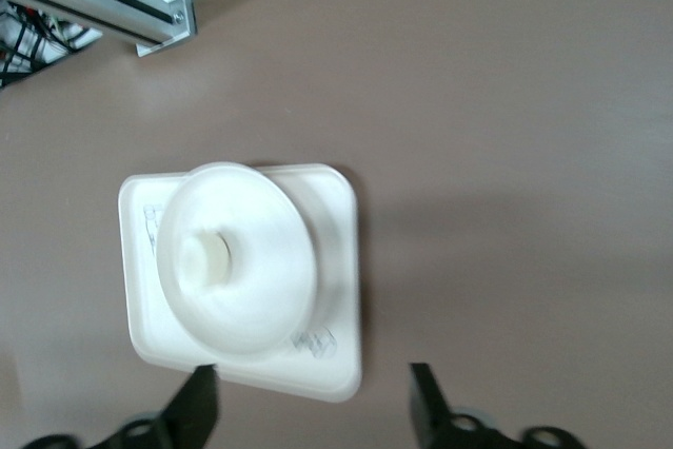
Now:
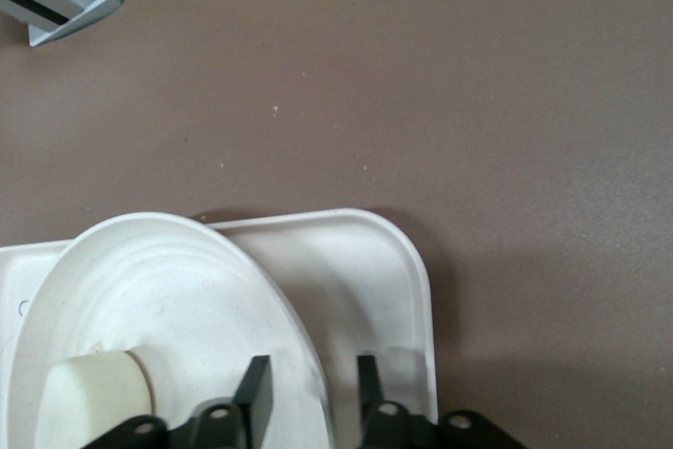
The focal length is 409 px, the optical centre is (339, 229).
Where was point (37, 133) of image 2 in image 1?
[145, 109]
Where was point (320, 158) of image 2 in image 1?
[308, 138]
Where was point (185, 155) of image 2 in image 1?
[238, 130]
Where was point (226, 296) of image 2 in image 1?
[263, 203]
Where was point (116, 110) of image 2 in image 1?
[196, 100]
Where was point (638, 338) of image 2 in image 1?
[429, 220]
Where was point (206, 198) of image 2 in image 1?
[251, 154]
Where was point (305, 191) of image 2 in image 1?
[301, 153]
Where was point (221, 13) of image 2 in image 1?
[256, 52]
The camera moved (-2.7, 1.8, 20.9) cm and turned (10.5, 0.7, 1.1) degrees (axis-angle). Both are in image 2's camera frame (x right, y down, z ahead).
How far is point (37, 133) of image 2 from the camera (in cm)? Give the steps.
In image 1: (145, 109)
Lens distortion: small
Without the rotation = (145, 109) rotated by (-10.5, -0.7, -1.1) degrees = (144, 190)
Parallax in x = 144 - 37 = 107 px
Pixels from centre = 144 - 339 = -195 px
Depth = (focal length · move right - pixels from centre · move ahead) / parallax = (409 · (-2.7) - (-195) · 20.9) / 107 = (-1104.3 - (-4075.5)) / 107 = 2971.2 / 107 = 27.8 cm
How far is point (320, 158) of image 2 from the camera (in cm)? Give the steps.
In image 1: (308, 138)
Lens distortion: small
Without the rotation = (308, 138) rotated by (-10.5, -0.7, -1.1) degrees = (303, 215)
Parallax in y = 215 - 158 = 57 px
Pixels from centre = 215 - 229 = -14 px
Depth = (focal length · move down - pixels from centre · move ahead) / parallax = (409 · 1.8 - (-14) · 20.9) / 57 = (736.2 - (-292.6)) / 57 = 1028.8 / 57 = 18.0 cm
